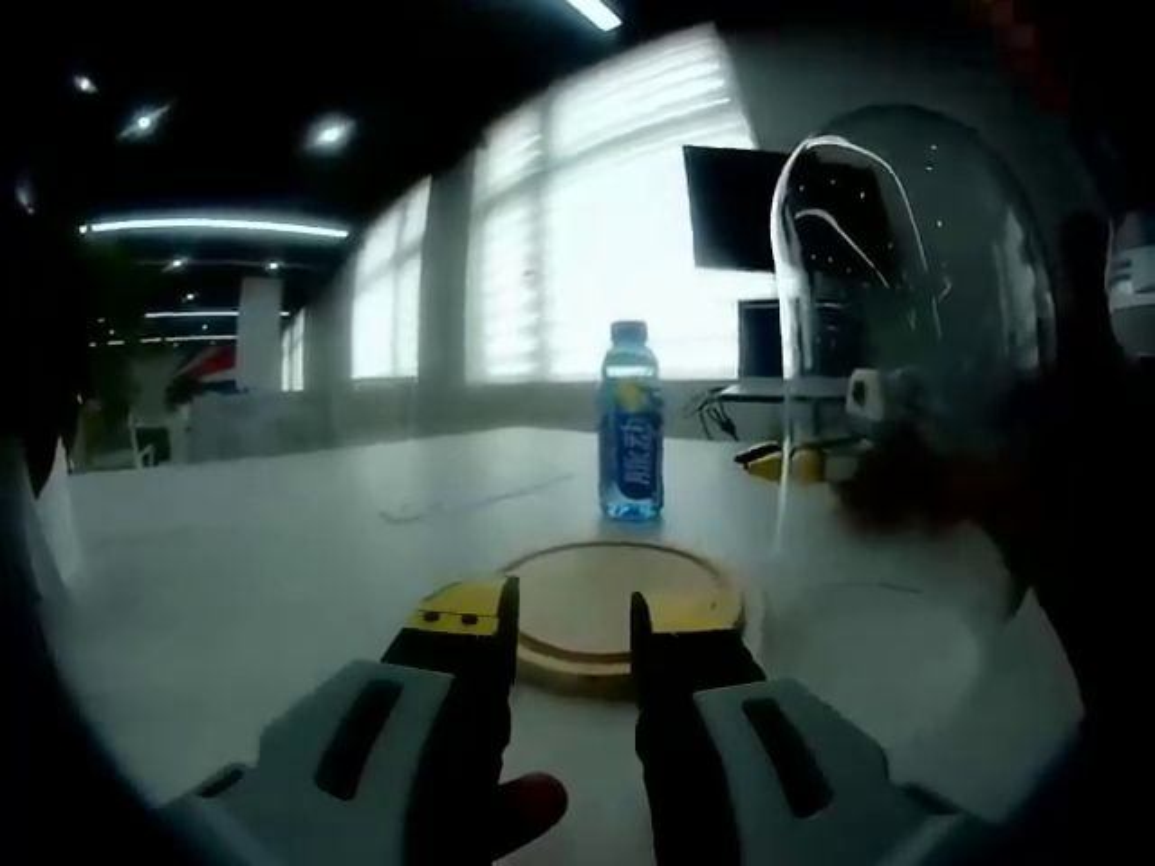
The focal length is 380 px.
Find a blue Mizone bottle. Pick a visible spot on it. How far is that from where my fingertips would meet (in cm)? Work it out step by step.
Where the fingertips would meet: at (579, 567), depth ≈ 12.4 cm
Blue Mizone bottle: at (632, 491), depth ≈ 40.1 cm
Ahead = object depth − fingertip depth = 40.1 − 12.4 = 27.7 cm
Right of the fingertips ≈ 5.1 cm
Down from the fingertips ≈ 2.5 cm
Total distance = √(ahead² + right² + down²) = √(27.7² + 5.1² + 2.5²) = 28.3 cm
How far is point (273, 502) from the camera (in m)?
0.41
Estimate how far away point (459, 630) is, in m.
0.08
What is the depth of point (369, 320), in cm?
333.2
